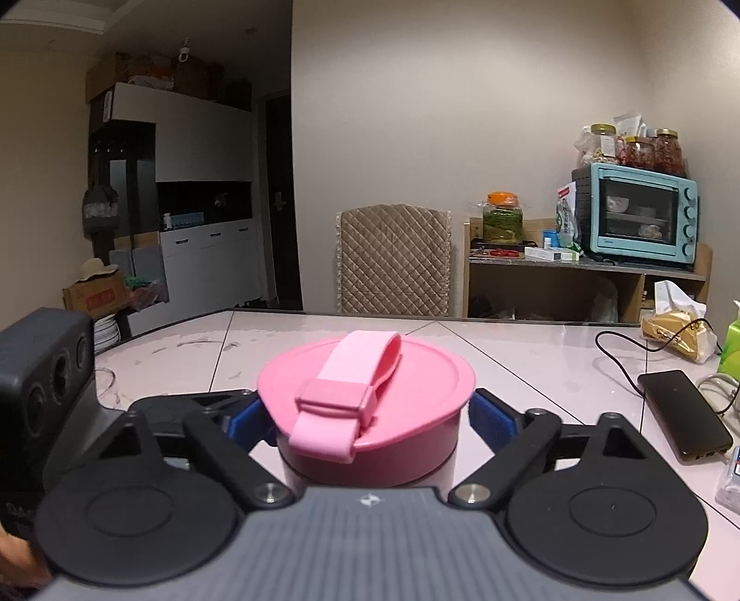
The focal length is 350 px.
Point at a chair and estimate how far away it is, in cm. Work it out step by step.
Pixel: (393, 259)
Endpoints: (337, 260), (450, 260)
Apparent size = 450 - 337 = 113 px
Actual size ~ 40.5 cm
Distance = focal length * actual size / apparent size = 350 * 40.5 / 113 = 125.4 cm
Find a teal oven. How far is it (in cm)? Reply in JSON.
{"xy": [638, 213], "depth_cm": 81.6}
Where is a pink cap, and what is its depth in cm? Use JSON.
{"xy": [370, 393], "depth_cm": 10.5}
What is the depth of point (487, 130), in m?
1.103
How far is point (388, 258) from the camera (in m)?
1.209
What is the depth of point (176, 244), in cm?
207.9
